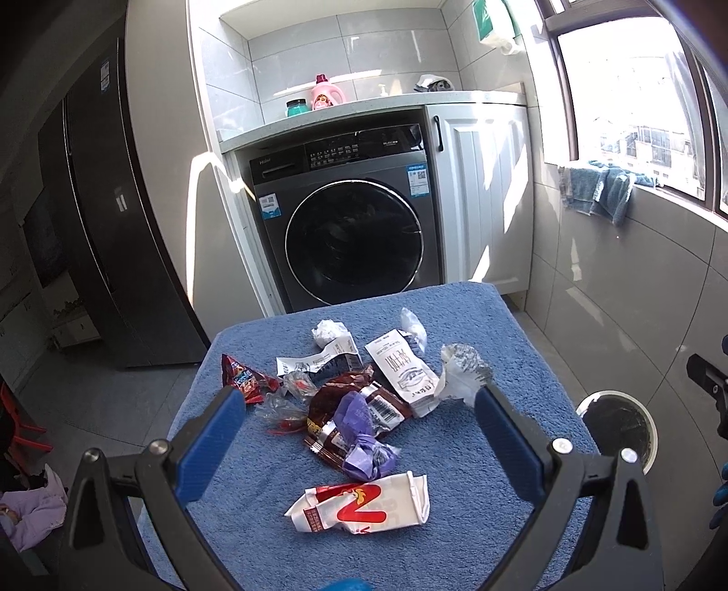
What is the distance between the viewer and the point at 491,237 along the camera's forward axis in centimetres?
98.3

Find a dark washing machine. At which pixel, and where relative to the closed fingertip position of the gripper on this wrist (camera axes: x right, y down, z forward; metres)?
(345, 227), offset (-0.049, -0.301, 0.784)

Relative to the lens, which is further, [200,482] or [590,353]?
[590,353]

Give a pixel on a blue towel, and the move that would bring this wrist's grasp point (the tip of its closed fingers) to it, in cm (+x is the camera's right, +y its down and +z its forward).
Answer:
[478,454], offset (13.1, 13.0, 12.7)

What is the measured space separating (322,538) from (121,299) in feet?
4.924

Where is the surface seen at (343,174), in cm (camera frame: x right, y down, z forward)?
(-5.4, -42.4, 82.8)

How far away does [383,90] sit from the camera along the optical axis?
1.153 m

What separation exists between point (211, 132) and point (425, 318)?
883mm

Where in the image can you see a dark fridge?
[105, 204]

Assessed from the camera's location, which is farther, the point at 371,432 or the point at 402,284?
the point at 402,284

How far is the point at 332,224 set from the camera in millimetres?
908

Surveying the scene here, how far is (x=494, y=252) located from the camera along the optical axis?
3.325ft

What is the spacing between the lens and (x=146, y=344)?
1.217m

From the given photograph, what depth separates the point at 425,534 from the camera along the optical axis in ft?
0.640

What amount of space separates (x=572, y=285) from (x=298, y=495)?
3.279 feet

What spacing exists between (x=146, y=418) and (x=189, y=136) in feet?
4.295

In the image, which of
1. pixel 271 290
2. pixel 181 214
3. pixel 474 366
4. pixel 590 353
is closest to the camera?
pixel 474 366

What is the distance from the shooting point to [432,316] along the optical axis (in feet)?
1.602

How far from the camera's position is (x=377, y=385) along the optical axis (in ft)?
1.064

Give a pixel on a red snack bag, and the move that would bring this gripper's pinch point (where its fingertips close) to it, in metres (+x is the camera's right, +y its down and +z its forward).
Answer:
(240, 377), offset (-0.176, 0.071, 0.247)

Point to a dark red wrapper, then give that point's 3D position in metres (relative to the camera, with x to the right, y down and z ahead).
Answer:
[325, 402], at (-0.041, 0.111, 0.309)

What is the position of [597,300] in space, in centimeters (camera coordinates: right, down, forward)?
(73.6, -1.7, 63.6)

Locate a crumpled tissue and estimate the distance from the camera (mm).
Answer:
(328, 329), 471 mm
